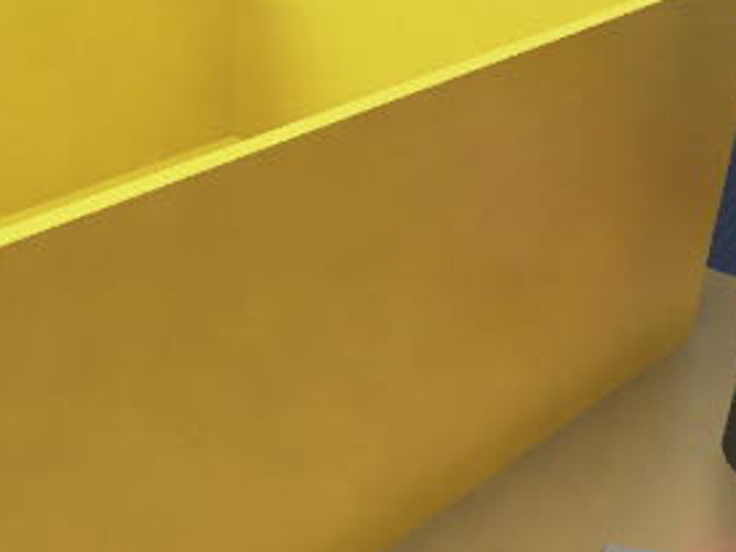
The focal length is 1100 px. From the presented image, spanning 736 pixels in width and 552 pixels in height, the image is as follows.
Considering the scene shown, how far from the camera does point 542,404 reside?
56.9cm

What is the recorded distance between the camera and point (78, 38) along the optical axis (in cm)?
74.1

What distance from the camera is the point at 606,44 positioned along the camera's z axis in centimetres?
47.9

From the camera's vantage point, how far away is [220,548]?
0.414m

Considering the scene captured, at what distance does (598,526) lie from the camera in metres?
0.534

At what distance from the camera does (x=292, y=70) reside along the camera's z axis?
0.816 metres

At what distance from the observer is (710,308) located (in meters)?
0.706

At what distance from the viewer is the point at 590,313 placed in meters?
0.568

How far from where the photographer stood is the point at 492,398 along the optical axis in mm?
527
